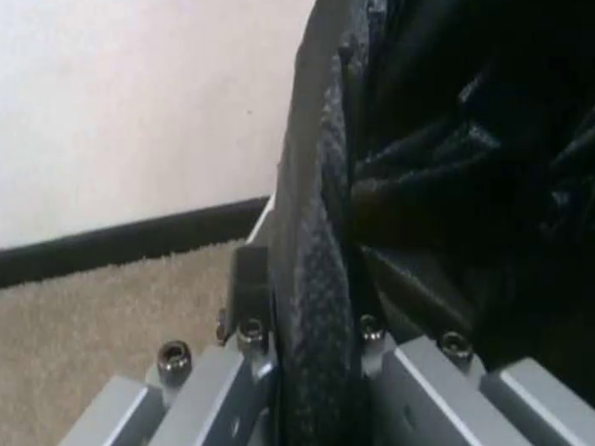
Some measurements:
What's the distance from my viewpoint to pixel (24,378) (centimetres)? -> Approximately 47.9 cm.
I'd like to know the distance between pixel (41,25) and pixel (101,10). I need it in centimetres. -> Approximately 5.8 cm.
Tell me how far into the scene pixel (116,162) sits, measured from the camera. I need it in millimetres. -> Approximately 481 mm.
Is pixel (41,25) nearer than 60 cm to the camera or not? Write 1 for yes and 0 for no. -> 1
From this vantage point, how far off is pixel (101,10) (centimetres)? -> Approximately 37.2 cm.
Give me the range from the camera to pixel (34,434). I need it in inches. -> Approximately 17.6 in.
